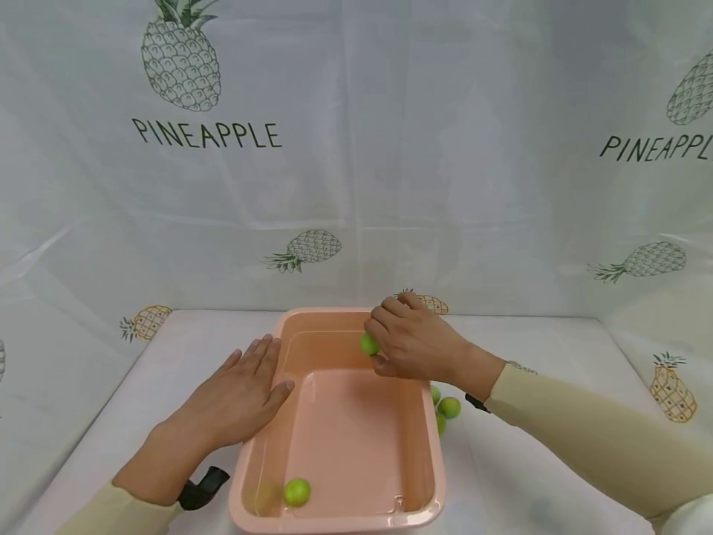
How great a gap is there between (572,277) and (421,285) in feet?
0.983

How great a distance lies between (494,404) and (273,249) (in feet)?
1.443

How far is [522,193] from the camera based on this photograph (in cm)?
50.1

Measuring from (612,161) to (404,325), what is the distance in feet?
1.241

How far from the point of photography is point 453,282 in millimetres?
680

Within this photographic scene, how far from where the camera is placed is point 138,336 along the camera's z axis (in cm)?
69.6

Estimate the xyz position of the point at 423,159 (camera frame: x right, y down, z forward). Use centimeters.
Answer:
(9.5, -16.9, 47.2)

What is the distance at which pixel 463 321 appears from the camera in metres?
0.772

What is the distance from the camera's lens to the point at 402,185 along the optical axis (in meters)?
0.505

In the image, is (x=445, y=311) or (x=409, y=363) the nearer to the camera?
(x=409, y=363)

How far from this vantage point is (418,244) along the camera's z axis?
0.597m

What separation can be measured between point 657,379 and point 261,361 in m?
0.706

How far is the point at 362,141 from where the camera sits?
45.5 cm

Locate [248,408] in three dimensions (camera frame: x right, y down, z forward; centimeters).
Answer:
(-12.0, 17.6, 39.1)

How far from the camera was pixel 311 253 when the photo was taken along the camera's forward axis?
0.622 metres

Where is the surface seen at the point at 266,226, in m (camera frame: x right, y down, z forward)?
(-0.147, -0.075, 0.572)

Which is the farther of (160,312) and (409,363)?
(160,312)

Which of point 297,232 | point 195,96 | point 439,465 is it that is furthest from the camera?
point 297,232

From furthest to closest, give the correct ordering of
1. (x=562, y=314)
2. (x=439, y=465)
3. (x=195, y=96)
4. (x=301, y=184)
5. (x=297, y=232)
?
(x=562, y=314) > (x=297, y=232) > (x=301, y=184) > (x=195, y=96) > (x=439, y=465)

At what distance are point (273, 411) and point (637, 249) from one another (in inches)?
25.68

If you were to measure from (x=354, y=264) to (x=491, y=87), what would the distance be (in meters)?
0.381

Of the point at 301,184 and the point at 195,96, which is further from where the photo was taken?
the point at 301,184

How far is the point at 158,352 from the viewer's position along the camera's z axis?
716 millimetres
